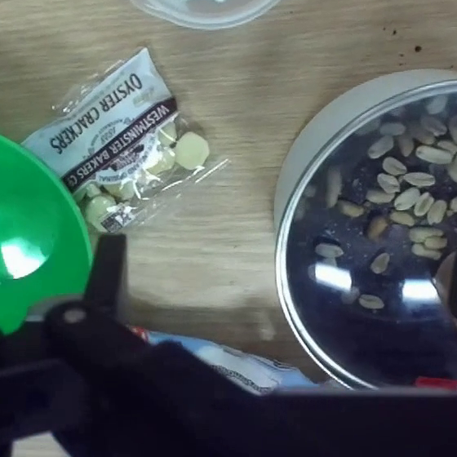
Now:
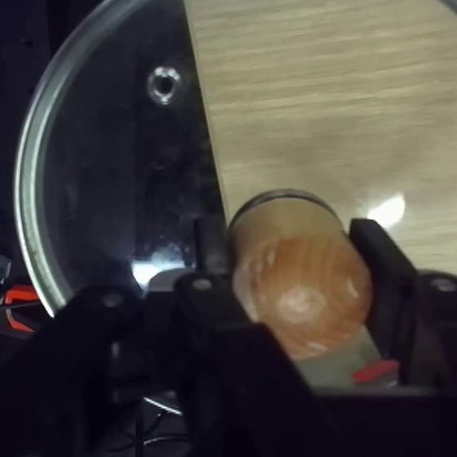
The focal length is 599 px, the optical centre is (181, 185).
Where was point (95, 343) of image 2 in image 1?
on the gripper
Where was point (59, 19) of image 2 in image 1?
out of view
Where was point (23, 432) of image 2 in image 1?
on the gripper
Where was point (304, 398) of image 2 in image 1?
on the gripper
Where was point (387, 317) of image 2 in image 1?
on the gripper
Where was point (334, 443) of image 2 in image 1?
on the gripper
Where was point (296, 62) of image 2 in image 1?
out of view
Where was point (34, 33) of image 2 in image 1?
out of view
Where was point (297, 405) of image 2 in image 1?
on the gripper
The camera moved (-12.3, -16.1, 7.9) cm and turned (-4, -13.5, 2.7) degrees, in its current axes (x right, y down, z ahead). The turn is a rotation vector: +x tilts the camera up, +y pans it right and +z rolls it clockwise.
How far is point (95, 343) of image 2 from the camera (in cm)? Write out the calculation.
In image 1: it moves with the camera, so can't triangulate
Depth: about 10.5 cm
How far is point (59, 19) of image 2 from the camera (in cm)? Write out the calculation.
In image 1: out of view, so can't triangulate
Depth: about 31.3 cm
